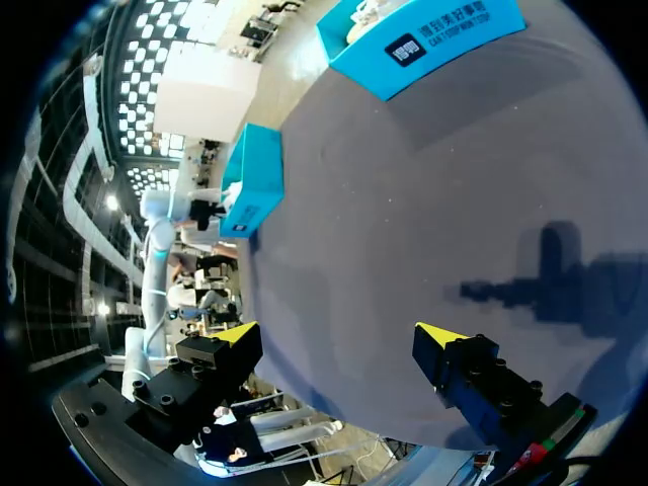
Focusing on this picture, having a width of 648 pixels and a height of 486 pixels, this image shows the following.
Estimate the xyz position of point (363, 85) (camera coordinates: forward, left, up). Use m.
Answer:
(0.293, -0.046, 0.289)

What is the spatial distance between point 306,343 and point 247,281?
51.0 centimetres

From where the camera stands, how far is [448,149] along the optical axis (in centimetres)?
25.5

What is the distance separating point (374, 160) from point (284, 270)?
1.332 feet

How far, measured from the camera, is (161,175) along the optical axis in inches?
198.29

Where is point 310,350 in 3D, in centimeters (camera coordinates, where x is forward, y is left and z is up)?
(50.3, 7.2, -26.3)

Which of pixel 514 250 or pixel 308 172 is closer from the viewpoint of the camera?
pixel 514 250

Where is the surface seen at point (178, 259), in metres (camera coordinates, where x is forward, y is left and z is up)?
(3.015, 2.838, -0.192)

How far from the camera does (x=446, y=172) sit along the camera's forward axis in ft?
0.86

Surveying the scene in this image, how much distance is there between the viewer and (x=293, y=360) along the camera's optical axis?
1.892 feet

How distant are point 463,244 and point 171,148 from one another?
8.21m

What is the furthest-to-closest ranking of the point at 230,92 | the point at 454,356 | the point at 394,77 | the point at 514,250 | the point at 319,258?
the point at 230,92
the point at 319,258
the point at 394,77
the point at 514,250
the point at 454,356

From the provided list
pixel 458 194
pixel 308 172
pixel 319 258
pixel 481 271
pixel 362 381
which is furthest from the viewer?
pixel 308 172

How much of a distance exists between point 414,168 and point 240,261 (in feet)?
3.11

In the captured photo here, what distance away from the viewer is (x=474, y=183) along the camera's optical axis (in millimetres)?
230

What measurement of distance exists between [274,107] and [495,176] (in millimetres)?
3827

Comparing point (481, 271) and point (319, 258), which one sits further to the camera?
point (319, 258)

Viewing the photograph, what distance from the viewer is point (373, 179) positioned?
0.36 meters

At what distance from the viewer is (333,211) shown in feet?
1.47

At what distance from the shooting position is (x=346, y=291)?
40.9 cm

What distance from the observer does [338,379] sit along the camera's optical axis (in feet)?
1.37

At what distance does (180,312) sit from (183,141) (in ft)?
19.08

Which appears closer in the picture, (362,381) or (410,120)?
(410,120)
